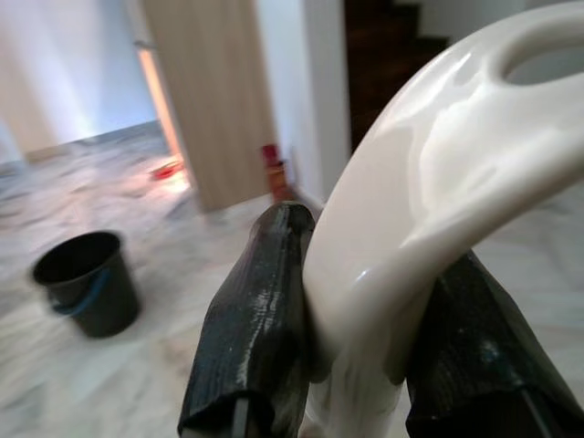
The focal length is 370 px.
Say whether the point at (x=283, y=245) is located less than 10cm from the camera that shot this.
yes
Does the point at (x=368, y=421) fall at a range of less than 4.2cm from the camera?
no
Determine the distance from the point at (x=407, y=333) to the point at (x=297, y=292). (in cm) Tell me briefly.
As the crow flies, the point at (x=407, y=333) to the point at (x=297, y=292) is 2.0cm.
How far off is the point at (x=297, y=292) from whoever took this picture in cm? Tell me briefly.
The depth of the point at (x=297, y=292) is 6.2cm.
